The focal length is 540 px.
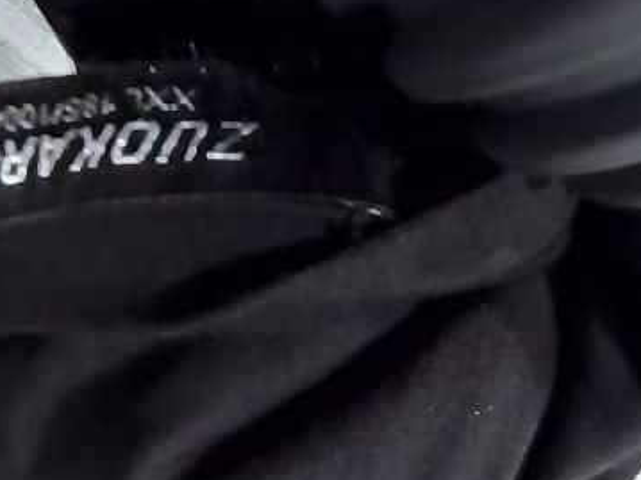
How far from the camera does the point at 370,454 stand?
0.072m

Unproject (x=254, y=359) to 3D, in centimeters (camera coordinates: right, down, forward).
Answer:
(-0.9, 1.7, 7.5)

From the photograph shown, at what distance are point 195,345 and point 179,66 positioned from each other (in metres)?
0.037

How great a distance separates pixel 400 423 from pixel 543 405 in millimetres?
24

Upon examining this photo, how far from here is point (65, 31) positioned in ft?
0.281

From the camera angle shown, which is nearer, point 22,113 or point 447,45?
point 447,45

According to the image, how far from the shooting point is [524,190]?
0.071 meters

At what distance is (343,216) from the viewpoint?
0.072m

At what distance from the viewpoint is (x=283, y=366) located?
0.075 metres

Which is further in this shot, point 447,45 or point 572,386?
point 572,386

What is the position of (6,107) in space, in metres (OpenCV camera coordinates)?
(-0.043, -0.018, 0.080)

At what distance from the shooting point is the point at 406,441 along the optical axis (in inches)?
2.84

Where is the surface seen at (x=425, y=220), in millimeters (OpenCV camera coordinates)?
(14, -2, 70)

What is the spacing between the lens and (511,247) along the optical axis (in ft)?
0.237

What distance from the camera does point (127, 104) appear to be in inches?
2.93

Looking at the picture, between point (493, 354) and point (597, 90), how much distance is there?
0.038 m

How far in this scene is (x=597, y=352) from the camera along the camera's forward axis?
0.258ft

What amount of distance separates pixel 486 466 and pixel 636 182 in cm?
4.5

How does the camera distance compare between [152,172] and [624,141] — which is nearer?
[624,141]
